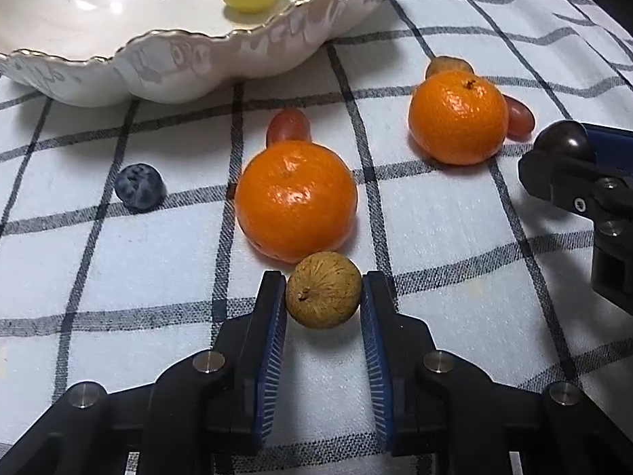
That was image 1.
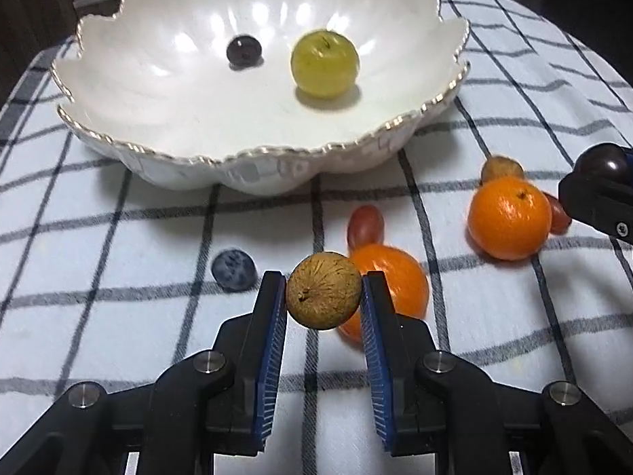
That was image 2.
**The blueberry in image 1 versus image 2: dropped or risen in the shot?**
Risen

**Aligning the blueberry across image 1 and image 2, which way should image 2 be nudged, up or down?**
Up

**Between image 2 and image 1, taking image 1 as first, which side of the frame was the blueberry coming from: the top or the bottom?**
The top

